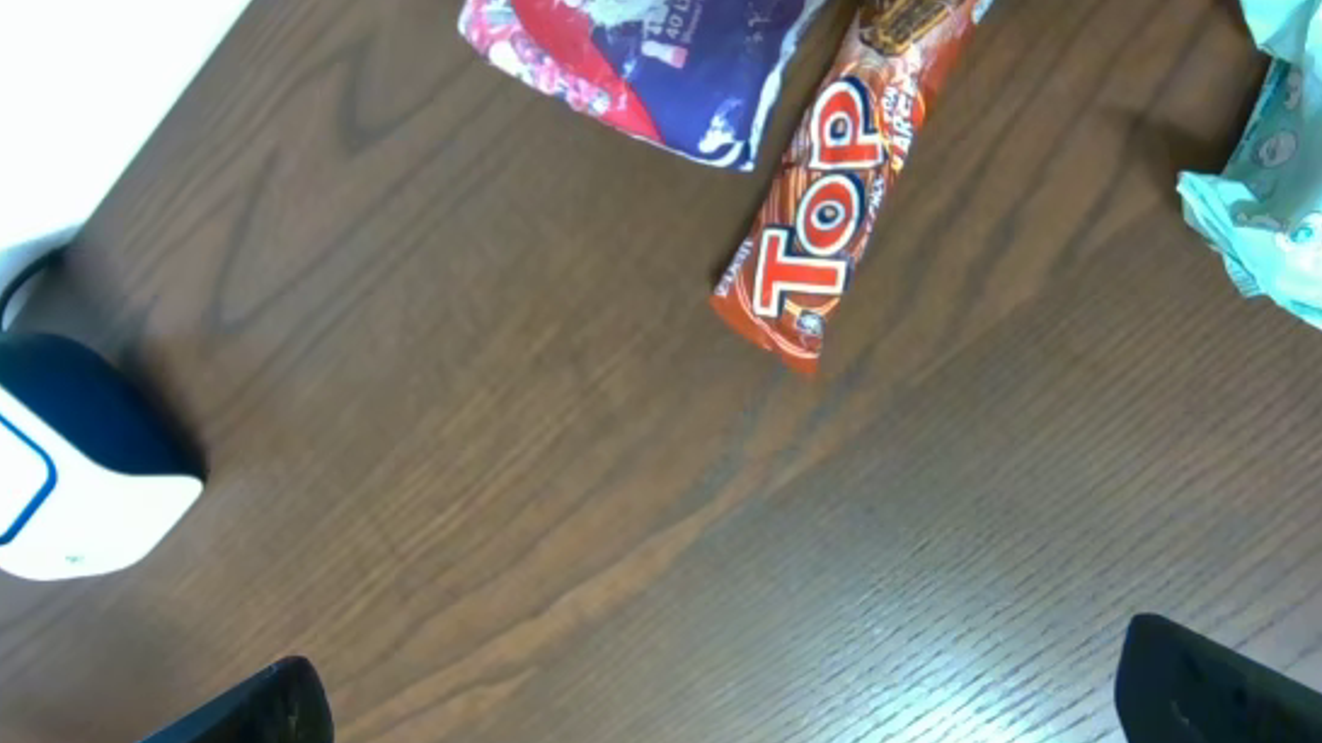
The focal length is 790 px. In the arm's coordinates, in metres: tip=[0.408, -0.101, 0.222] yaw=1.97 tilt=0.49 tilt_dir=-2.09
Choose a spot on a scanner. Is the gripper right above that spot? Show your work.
Scanner: at (42, 458)
Where the gripper would land: (879, 481)
Gap right in the picture ~ -0.379 m
Gap up in the picture ~ 0.002 m
Picture right, in the arm's axes = (cos(yaw), sin(yaw)) = (cos(1.97), sin(1.97)) = (-0.389, 0.921)
Picture up, in the arm's axes = (-sin(yaw), cos(yaw)) = (-0.921, -0.389)
Move = gap right * picture right + gap up * picture up = -0.379 * (-0.389, 0.921) + 0.002 * (-0.921, -0.389) = (0.146, -0.350) m
Target = tip + move = (0.408, -0.101) + (0.146, -0.350) = (0.554, -0.451) m
Length of the move = sqrt(0.146**2 + (-0.350)**2) = 0.379 m
Lined up (within 0.02 m)? 0.379 >= 0.02, so no
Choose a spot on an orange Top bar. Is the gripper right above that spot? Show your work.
Orange Top bar: at (838, 192)
Where the gripper would land: (879, 481)
Gap right in the picture ~ -0.013 m
Gap up in the picture ~ 0.110 m
Picture right, in the arm's axes = (cos(yaw), sin(yaw)) = (cos(1.97), sin(1.97)) = (-0.389, 0.921)
Picture up, in the arm's axes = (-sin(yaw), cos(yaw)) = (-0.921, -0.389)
Move = gap right * picture right + gap up * picture up = -0.013 * (-0.389, 0.921) + 0.110 * (-0.921, -0.389) = (-0.096, -0.055) m
Target = tip + move = (0.408, -0.101) + (-0.096, -0.055) = (0.312, -0.156) m
Length of the move = sqrt((-0.096)**2 + (-0.055)**2) = 0.111 m
Lined up (within 0.02 m)? 0.111 >= 0.02, so no
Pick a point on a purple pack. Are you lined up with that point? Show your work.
Purple pack: at (633, 44)
Where the gripper would land: (879, 481)
Gap right in the picture ~ -0.079 m
Gap up in the picture ~ 0.155 m
Picture right, in the arm's axes = (cos(yaw), sin(yaw)) = (cos(1.97), sin(1.97)) = (-0.389, 0.921)
Picture up, in the arm's axes = (-sin(yaw), cos(yaw)) = (-0.921, -0.389)
Move = gap right * picture right + gap up * picture up = -0.079 * (-0.389, 0.921) + 0.155 * (-0.921, -0.389) = (-0.112, -0.133) m
Target = tip + move = (0.408, -0.101) + (-0.112, -0.133) = (0.296, -0.234) m
Length of the move = sqrt((-0.112)**2 + (-0.133)**2) = 0.174 m
Lined up (within 0.02 m)? 0.174 >= 0.02, so no
